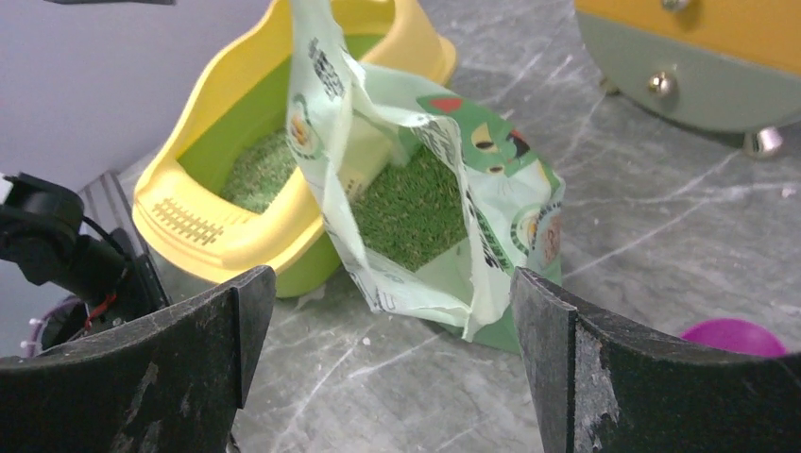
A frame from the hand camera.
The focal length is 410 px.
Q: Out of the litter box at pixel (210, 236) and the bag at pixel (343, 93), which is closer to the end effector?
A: the bag
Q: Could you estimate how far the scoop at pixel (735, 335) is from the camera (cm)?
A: roughly 23 cm
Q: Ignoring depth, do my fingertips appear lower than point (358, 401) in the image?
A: no
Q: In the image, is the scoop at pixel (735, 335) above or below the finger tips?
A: below
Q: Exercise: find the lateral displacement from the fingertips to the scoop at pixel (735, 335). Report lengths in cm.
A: right by 19 cm
